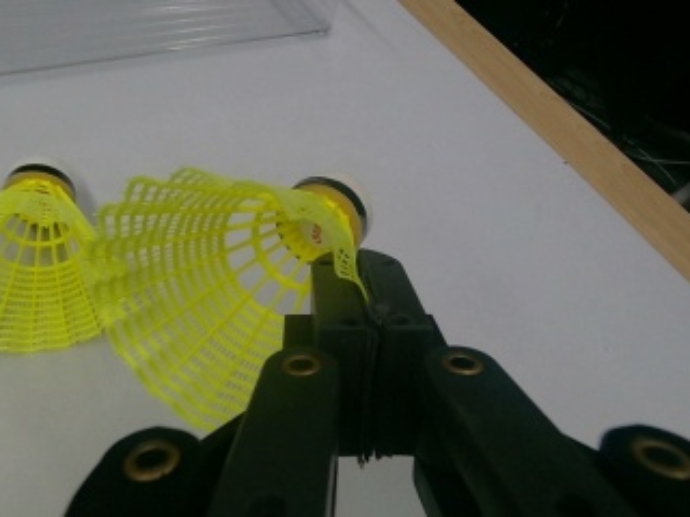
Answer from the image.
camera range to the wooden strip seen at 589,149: 37.6cm
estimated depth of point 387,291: 9.1cm
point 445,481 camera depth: 6.8cm
